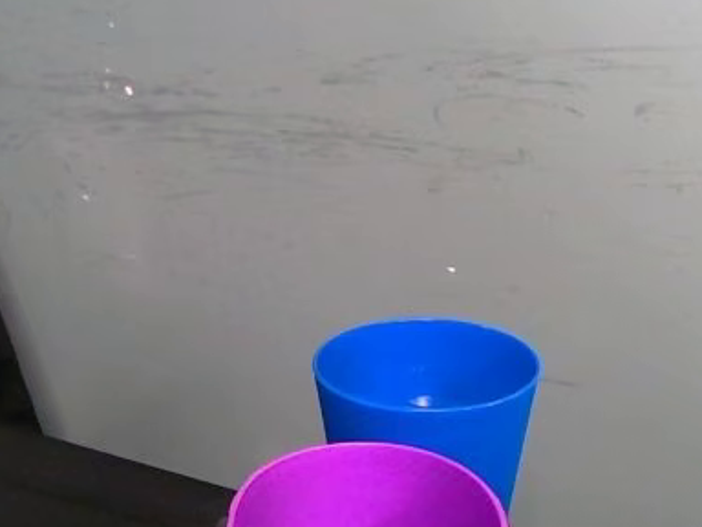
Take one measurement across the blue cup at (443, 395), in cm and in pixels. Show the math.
Physical size ~ 6.2 cm
Edges: (319, 350), (525, 426)
Size in the image = sqrt((525 - 319)**2 + (426 - 350)**2) = 220 px
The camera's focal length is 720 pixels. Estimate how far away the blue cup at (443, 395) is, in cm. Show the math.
Depth = focal length * physical size / size in the image = 720 * 6.2 / 220 = 20.3 cm
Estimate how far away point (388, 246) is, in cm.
61.9
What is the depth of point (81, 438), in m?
0.959
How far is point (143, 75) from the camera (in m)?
0.666
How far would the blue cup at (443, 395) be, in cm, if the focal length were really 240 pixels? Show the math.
Depth = focal length * physical size / size in the image = 240 * 6.2 / 220 = 6.8 cm
